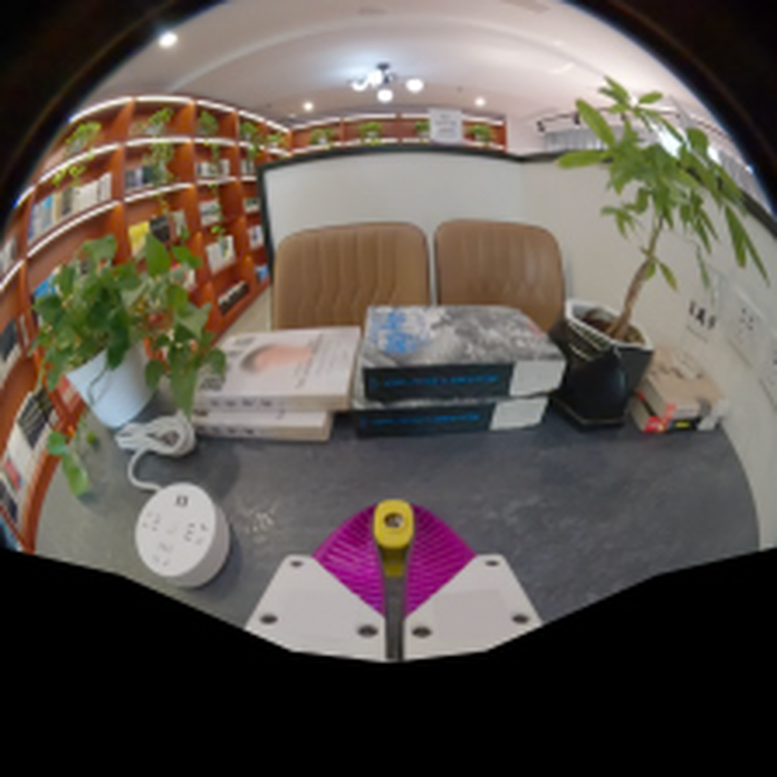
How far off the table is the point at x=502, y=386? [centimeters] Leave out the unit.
5.7
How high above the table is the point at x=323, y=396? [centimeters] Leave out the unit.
4.8
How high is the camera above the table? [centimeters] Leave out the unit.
23.4
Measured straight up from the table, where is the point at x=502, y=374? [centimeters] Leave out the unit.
7.1
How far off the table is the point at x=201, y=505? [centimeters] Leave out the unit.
3.0
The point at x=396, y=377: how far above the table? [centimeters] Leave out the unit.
7.3
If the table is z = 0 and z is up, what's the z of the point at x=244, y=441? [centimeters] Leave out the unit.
0.0
